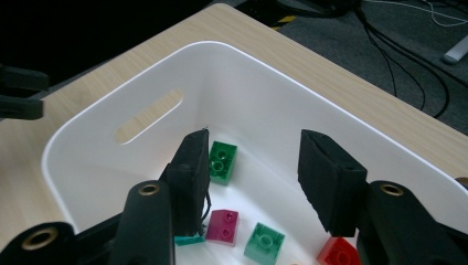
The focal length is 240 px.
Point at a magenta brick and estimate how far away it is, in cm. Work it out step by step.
Location: (223, 225)
Endpoints: (219, 241), (225, 210)
Span in pixels = √((225 − 219)² + (241 − 210)²) = 32 px
Physical span ≈ 3.1 cm
Depth = focal length × physical span / span in pixels = 240 × 3.1 / 32 = 23.2 cm
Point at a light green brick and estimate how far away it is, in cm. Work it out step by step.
Location: (265, 242)
Endpoints: (249, 238), (278, 252)
Span in pixels = √((278 − 249)² + (252 − 238)²) = 32 px
Physical span ≈ 3.2 cm
Depth = focal length × physical span / span in pixels = 240 × 3.2 / 32 = 24.0 cm
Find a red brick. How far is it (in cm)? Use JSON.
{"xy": [338, 251], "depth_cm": 23.7}
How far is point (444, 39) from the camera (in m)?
1.379
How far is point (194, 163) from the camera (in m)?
0.074
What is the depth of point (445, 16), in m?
1.490
